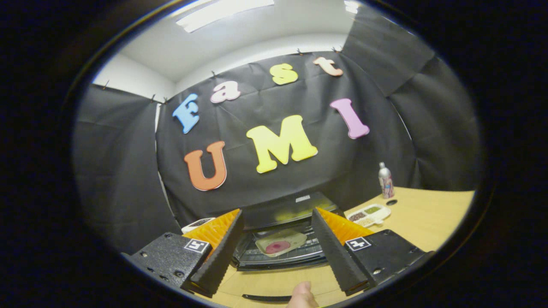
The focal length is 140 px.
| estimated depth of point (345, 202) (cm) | 65.3 |
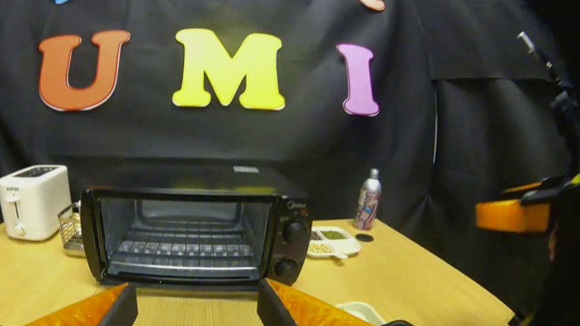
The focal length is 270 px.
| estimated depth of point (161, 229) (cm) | 46.1 |
